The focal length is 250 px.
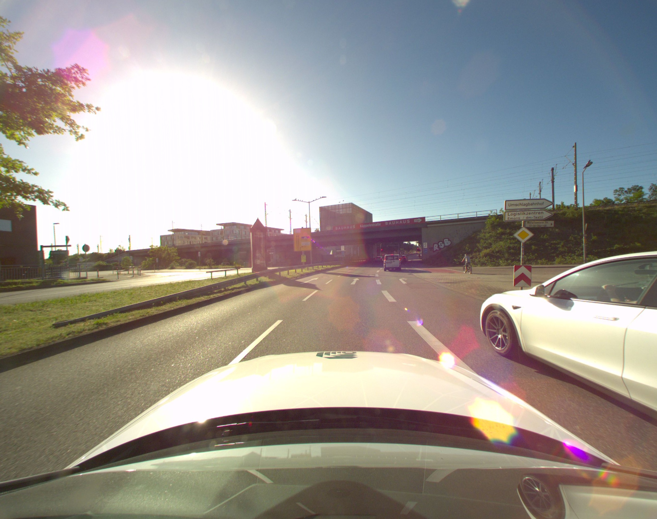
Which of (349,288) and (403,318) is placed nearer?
(403,318)

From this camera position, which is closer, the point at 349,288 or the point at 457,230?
the point at 349,288

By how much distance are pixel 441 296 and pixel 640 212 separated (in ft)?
118

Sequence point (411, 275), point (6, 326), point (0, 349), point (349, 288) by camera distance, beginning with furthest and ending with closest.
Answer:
point (411, 275)
point (349, 288)
point (6, 326)
point (0, 349)

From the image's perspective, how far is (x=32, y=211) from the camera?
20.4ft

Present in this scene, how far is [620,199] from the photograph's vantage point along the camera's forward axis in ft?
121

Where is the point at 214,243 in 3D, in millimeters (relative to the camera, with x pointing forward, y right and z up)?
(71665, -34573, 4309)

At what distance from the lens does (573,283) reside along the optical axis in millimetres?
2845

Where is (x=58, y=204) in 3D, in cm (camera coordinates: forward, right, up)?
(608, -679, 130)

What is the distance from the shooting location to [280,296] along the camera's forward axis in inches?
414

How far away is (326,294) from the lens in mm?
11023

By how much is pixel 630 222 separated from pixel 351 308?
37560mm

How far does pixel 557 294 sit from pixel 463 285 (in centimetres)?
1138

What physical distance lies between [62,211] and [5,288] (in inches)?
478

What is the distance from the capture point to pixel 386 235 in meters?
46.9

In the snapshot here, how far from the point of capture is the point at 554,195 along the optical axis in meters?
40.5

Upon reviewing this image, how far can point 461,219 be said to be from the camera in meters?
38.7

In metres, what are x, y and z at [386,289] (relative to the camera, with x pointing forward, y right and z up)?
(12.47, 2.69, -1.59)

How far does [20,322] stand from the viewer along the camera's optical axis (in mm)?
5976

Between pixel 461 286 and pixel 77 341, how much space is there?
14095mm

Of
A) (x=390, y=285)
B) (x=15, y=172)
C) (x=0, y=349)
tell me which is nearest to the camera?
(x=0, y=349)

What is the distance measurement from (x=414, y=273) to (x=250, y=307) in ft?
61.8

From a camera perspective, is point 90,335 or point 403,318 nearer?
point 90,335
